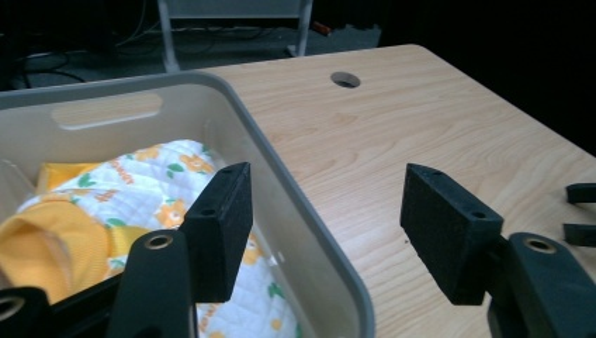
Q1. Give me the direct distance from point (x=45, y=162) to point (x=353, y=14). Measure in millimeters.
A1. 2497 mm

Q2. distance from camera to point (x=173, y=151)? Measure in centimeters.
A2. 26.4 cm

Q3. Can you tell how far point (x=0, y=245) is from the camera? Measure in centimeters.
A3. 19.3 cm

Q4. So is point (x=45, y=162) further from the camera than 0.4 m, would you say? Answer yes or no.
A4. no

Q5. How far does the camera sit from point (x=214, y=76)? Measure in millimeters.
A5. 276 mm

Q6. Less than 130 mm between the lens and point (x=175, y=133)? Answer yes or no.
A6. no

